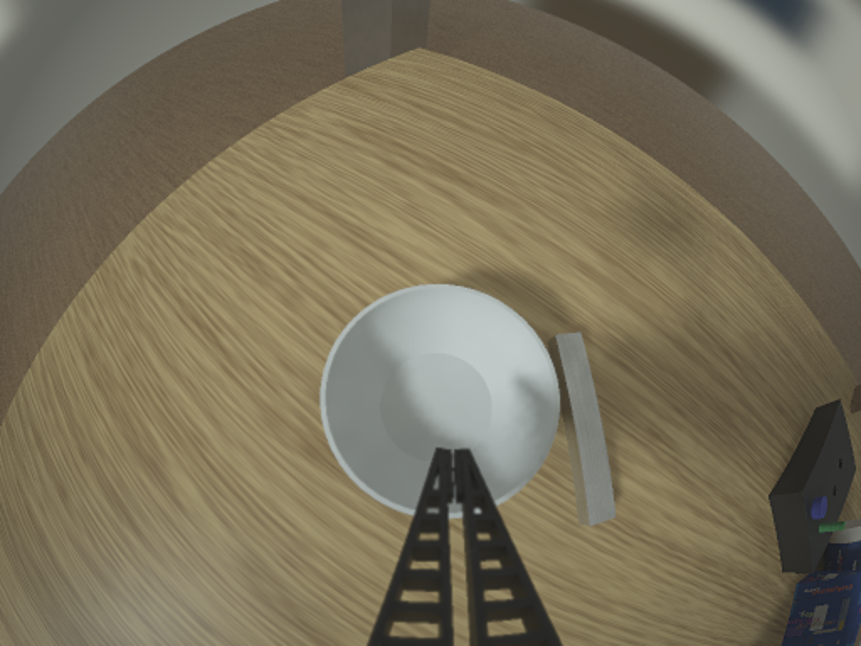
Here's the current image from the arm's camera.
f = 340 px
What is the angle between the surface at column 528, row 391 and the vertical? 35°.
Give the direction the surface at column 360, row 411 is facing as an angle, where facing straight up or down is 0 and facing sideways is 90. 46°.
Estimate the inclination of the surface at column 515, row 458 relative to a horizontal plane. 56°.
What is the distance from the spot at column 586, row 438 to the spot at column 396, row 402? 9.6cm.
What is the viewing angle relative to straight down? 25°.
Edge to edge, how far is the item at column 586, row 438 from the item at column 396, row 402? 2.4cm.
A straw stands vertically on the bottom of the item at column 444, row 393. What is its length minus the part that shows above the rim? 2.9cm.
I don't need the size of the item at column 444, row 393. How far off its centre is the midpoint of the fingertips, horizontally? 2.5cm.
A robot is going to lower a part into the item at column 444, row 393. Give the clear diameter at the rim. 9.4cm.
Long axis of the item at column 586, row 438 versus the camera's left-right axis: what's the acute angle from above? 84°.
